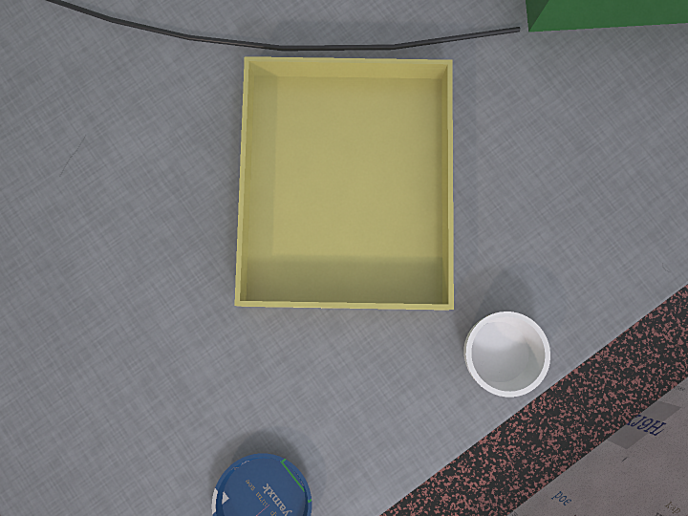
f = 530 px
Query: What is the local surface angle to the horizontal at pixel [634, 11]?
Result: 90 degrees.
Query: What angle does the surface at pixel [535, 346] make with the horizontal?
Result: 80 degrees.
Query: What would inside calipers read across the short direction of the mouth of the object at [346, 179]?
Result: 11.4 cm.
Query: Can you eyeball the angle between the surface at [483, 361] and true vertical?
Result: 90 degrees.
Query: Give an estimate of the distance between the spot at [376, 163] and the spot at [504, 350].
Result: 13.1 cm.
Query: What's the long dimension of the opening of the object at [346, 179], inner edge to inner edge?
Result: 13.7 cm.
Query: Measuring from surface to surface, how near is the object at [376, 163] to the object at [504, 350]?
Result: 1.5 cm.
